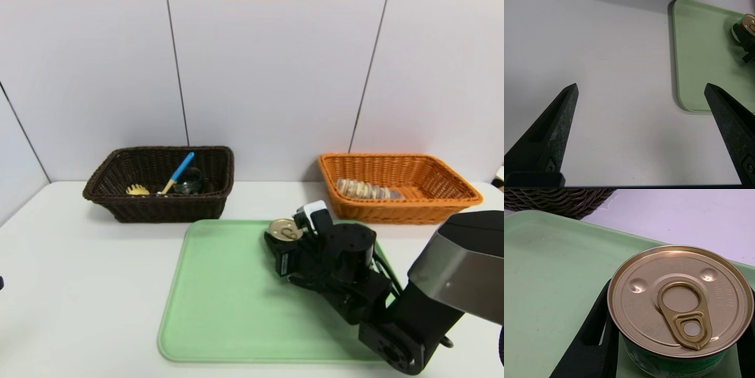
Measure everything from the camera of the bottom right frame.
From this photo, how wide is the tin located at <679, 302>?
roughly 6.6 centimeters
